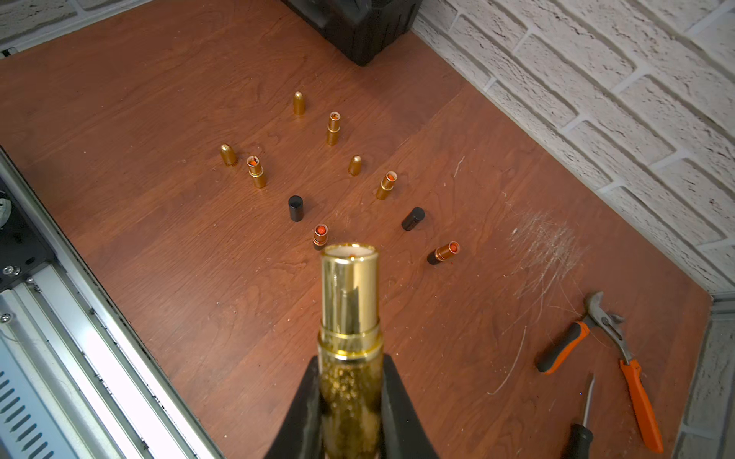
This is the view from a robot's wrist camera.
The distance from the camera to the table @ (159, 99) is 42 cm.
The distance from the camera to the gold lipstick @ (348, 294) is 7 cm.
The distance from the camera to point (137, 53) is 44 cm.
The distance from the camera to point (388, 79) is 52 cm.
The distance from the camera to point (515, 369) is 38 cm.
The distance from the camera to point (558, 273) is 44 cm.
